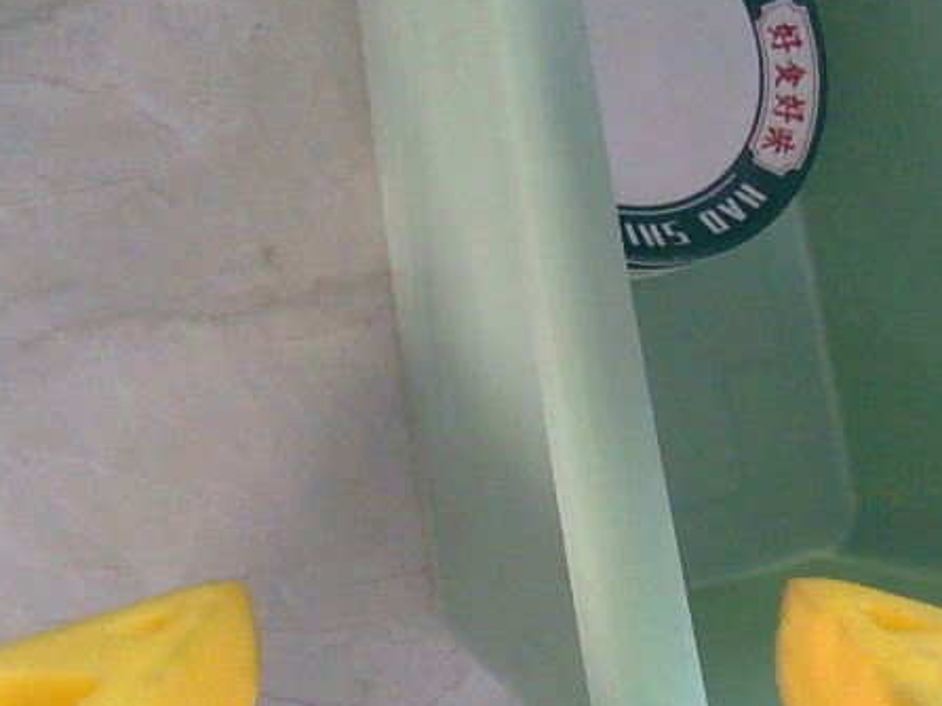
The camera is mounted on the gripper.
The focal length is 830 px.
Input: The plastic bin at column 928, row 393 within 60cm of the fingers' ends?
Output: yes
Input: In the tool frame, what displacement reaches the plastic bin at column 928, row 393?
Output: right: 17.2cm, down: 10.7cm and forward: 22.3cm
